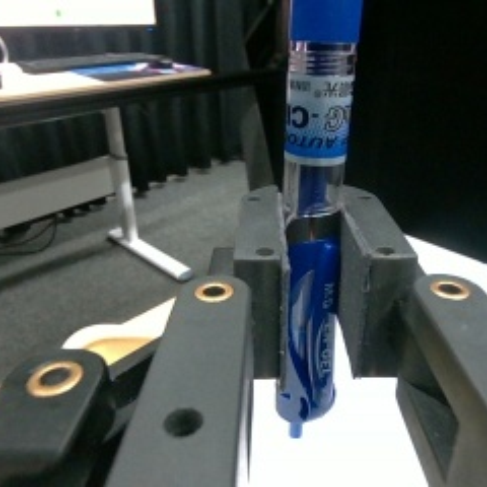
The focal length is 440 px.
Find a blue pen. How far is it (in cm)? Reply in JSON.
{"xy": [331, 41], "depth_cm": 7.0}
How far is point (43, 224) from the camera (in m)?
2.02
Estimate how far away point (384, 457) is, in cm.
29.0
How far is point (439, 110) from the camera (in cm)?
98.7
